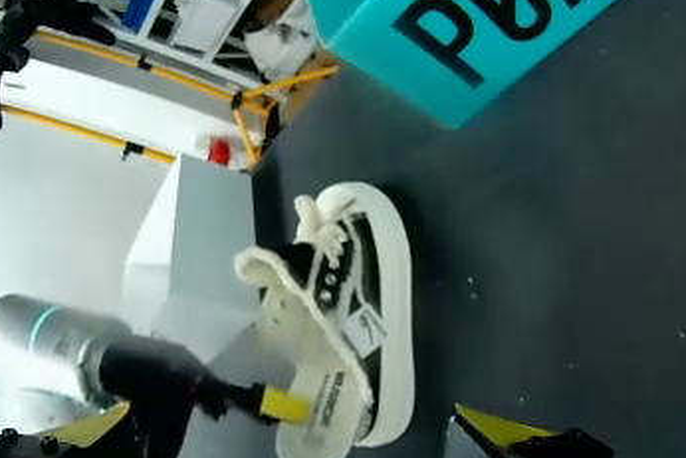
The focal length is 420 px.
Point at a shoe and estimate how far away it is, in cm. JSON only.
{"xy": [336, 314], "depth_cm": 33.8}
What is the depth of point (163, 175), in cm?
214.1
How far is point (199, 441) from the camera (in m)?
0.698
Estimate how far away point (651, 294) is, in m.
0.187
